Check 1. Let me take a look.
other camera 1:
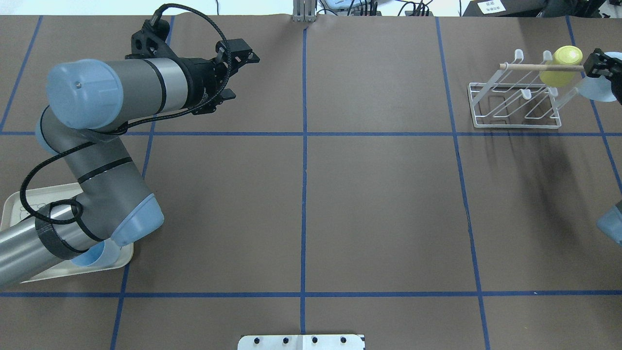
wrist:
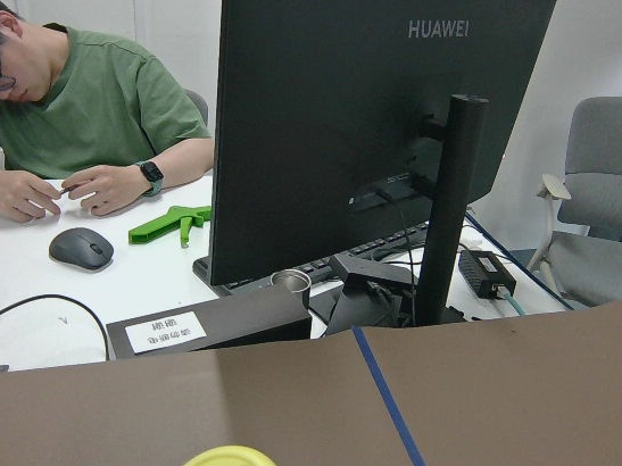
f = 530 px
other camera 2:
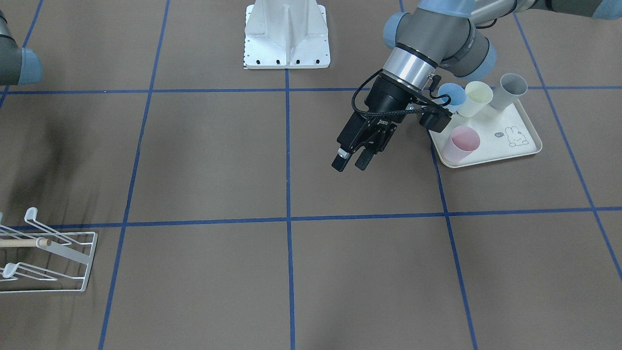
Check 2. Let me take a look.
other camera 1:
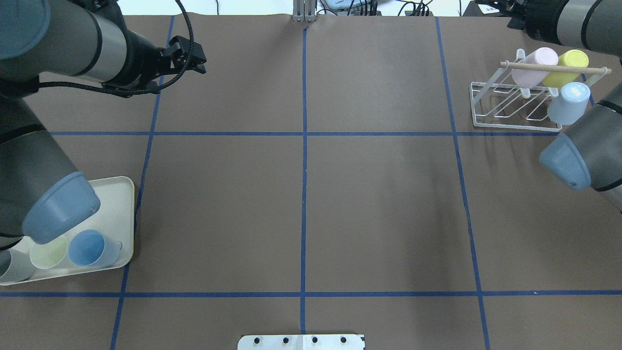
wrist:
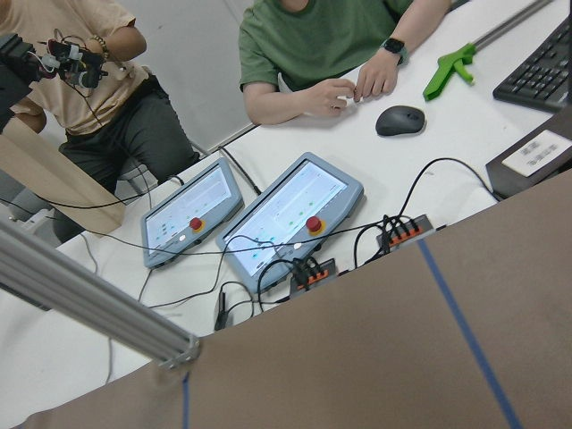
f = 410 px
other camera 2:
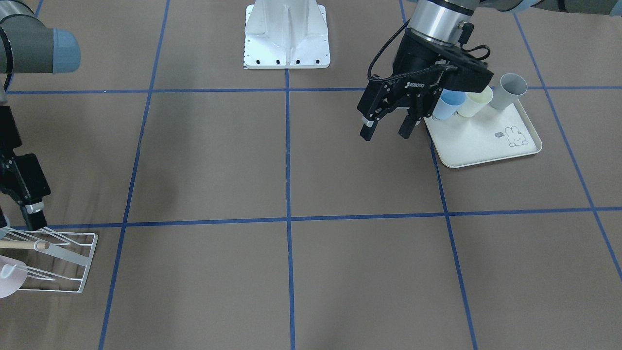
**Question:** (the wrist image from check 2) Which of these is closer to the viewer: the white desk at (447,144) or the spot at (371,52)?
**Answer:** The white desk at (447,144)

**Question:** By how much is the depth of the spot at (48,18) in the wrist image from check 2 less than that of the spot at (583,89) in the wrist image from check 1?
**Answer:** 27.3 in

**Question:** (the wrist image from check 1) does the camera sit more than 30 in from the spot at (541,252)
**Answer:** Yes

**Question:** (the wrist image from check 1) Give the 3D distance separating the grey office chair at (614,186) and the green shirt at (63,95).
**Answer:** 64.4 in

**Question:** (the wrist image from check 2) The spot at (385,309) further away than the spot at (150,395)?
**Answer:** No

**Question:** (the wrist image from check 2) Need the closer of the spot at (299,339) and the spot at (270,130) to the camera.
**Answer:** The spot at (299,339)

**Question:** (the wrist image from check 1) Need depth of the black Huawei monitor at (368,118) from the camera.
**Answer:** 22.5 in

